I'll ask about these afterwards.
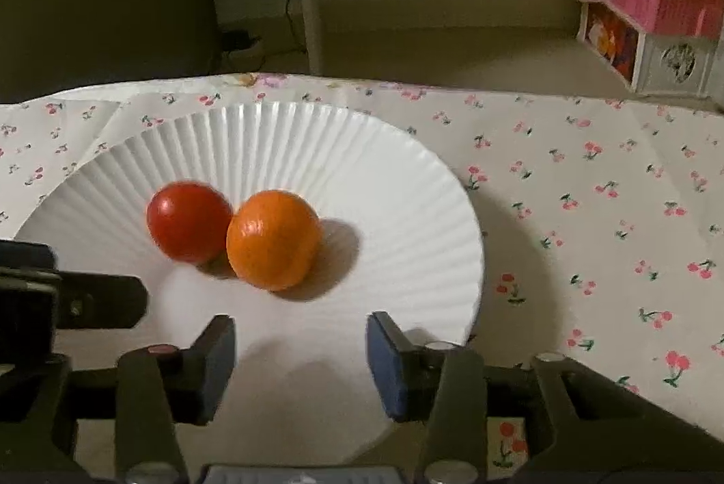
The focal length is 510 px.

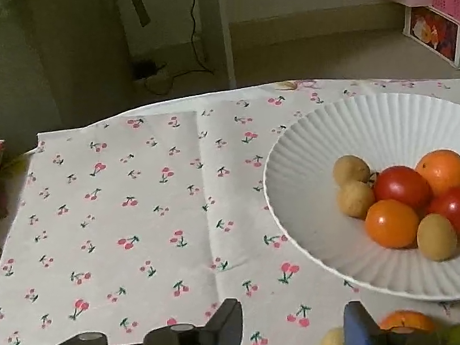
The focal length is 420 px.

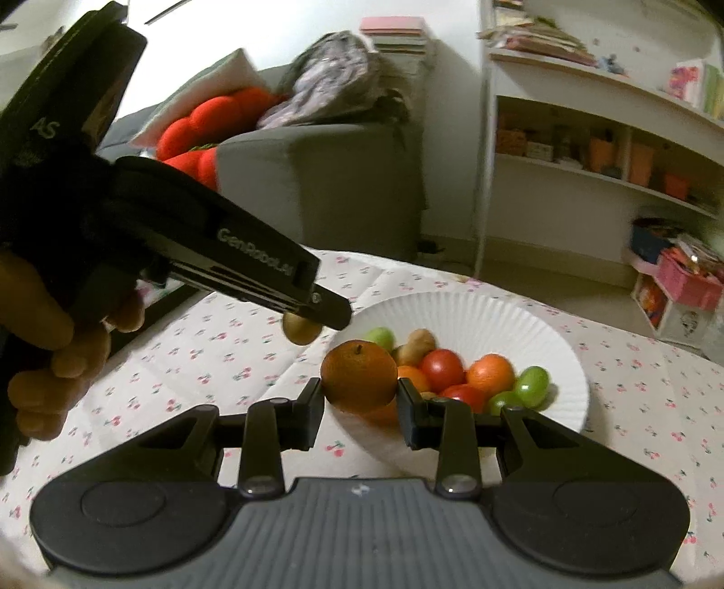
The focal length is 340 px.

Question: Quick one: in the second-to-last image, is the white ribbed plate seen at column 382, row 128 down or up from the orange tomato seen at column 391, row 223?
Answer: up

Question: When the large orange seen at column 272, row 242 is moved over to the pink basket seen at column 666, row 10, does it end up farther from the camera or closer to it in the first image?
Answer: farther

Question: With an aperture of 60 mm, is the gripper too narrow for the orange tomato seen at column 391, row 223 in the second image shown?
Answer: No.

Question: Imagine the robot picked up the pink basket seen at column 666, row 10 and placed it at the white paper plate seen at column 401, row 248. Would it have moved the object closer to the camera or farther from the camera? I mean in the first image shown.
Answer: closer

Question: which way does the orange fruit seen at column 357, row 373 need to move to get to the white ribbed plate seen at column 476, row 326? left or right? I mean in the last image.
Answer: right

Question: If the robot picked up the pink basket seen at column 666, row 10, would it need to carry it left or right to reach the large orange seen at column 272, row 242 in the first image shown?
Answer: left

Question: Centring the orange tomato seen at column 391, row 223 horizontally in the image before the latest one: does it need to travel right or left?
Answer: left

